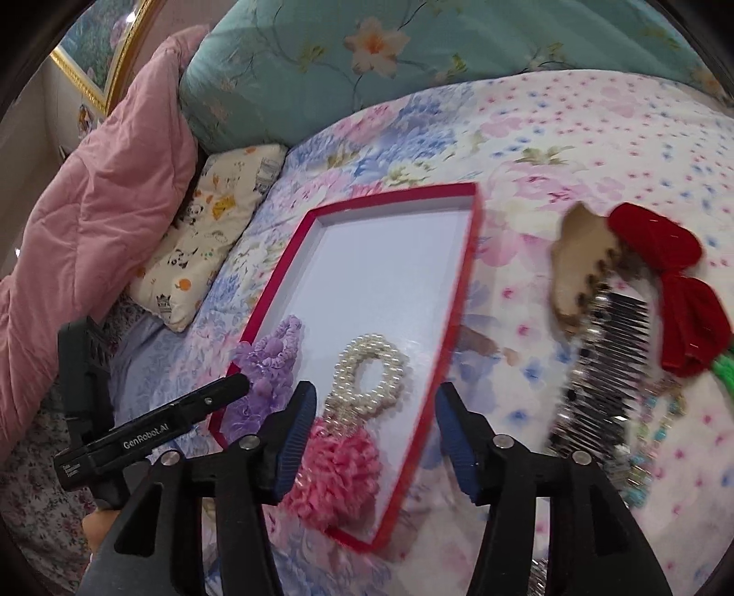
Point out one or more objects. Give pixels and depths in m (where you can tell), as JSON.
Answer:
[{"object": "black comb", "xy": [606, 358], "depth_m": 0.115}, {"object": "pink quilt", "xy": [92, 220]}, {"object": "pearl hair tie", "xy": [372, 372]}, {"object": "purple scrunchie", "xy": [271, 367], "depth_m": 0.242}, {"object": "pink scrunchie", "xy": [335, 472], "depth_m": 0.155}, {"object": "red bow", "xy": [679, 284]}]

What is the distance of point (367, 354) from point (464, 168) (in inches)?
8.69

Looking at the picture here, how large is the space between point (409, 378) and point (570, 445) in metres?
0.117

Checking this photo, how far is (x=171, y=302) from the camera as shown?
41.7 centimetres

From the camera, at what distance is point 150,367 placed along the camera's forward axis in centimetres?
44.2

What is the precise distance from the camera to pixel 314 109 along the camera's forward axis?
41.3cm

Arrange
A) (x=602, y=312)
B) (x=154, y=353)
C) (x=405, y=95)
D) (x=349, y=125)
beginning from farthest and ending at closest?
(x=154, y=353) → (x=349, y=125) → (x=405, y=95) → (x=602, y=312)

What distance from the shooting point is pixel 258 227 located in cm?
47.3

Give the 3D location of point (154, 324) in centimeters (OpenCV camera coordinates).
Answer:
(-46.3, 2.2, 47.0)

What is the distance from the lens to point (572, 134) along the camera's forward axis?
0.697 ft

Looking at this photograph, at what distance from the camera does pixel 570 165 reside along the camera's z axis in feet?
0.671

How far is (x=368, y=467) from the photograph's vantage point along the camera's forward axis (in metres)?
0.158

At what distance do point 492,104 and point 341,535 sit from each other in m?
0.473

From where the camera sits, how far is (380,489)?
0.522 ft

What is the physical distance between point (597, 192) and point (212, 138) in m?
0.783

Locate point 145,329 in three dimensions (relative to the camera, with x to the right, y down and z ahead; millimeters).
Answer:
(-491, 34, 464)

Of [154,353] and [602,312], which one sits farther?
[154,353]

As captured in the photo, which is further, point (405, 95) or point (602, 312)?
point (405, 95)
